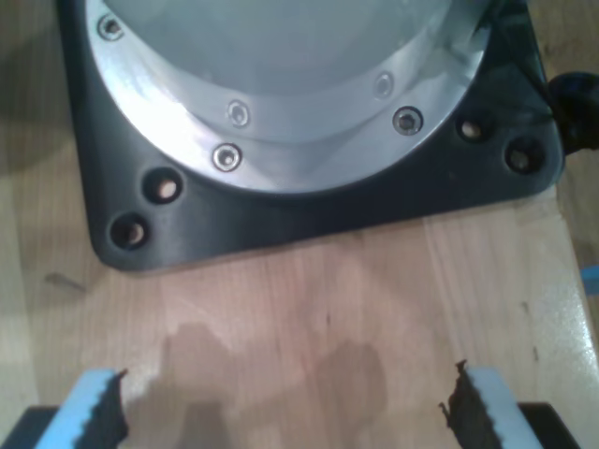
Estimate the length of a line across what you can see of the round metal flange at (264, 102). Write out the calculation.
True span ≈ 9.8 cm
Edges: (108, 91), (448, 116)
Apparent span = sqrt((448 - 108)^2 + (116 - 91)^2) = 341 px
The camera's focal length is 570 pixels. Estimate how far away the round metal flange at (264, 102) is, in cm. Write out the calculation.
Distance = focal length * true span / apparent span = 570 * 9.8 / 341 = 16.4 cm
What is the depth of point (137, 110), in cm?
16.6
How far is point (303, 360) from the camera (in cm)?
17.5
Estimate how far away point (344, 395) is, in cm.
17.3
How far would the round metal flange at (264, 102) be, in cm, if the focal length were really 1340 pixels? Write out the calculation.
Distance = focal length * true span / apparent span = 1340 * 9.8 / 341 = 38.5 cm
